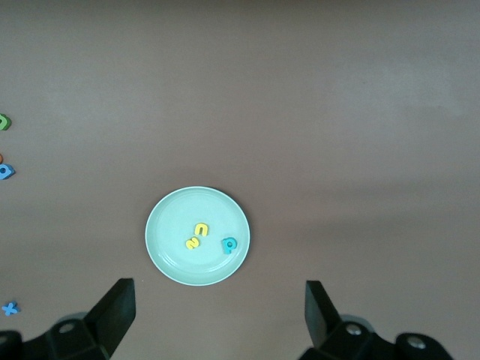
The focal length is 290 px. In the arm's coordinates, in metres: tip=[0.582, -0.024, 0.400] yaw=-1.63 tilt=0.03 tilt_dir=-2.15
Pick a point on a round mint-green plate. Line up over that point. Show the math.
Round mint-green plate: at (200, 213)
Going straight down, the gripper lands at: (229, 185)
Offset right in the picture ≈ -0.056 m
Offset up in the picture ≈ -0.053 m
Picture right, in the arm's axes = (cos(yaw), sin(yaw)) = (cos(-1.63), sin(-1.63)) = (-0.059, -0.998)
Picture up, in the arm's axes = (-sin(yaw), cos(yaw)) = (0.998, -0.059)
Move = offset right × picture right + offset up × picture up = -0.056 × (-0.059, -0.998) + (-0.053) × (0.998, -0.059) = (-0.050, 0.059) m
Target = tip + move = (0.582, -0.024) + (-0.050, 0.059) = (0.532, 0.035) m
Distance to move = √((-0.050)² + 0.059²) = 0.077 m
Lined up already (within 0.02 m)? 0.077 ≥ 0.02, so no
